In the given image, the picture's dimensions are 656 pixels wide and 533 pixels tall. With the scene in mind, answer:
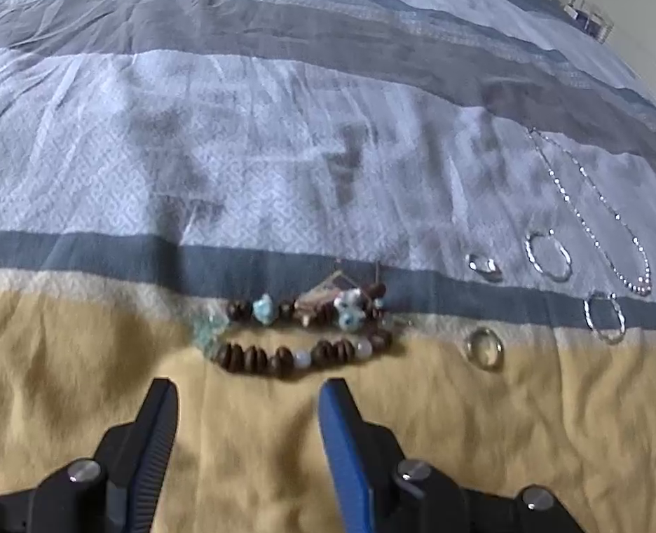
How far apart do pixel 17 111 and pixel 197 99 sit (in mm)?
117

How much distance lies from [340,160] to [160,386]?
0.585 ft

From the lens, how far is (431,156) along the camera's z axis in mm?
279

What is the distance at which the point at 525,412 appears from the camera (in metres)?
0.187

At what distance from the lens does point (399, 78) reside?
337mm

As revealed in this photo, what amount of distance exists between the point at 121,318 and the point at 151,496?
0.313 ft

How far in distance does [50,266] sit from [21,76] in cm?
18.1

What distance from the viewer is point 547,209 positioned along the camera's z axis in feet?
0.948

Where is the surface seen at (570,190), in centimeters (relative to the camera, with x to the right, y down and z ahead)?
(20.5, -6.2, 31.5)

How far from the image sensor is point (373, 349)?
182mm

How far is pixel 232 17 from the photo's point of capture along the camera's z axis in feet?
1.111

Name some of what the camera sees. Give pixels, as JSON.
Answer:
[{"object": "small ring", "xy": [484, 346]}]

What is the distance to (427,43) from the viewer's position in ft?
1.356

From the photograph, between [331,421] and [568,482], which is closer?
[331,421]

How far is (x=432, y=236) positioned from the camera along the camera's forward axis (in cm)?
23.2

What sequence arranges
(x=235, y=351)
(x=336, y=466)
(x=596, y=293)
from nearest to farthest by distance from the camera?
(x=336, y=466) < (x=235, y=351) < (x=596, y=293)

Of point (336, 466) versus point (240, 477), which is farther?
point (240, 477)

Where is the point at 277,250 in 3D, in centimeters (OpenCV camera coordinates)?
(-2.3, -0.7, 19.4)
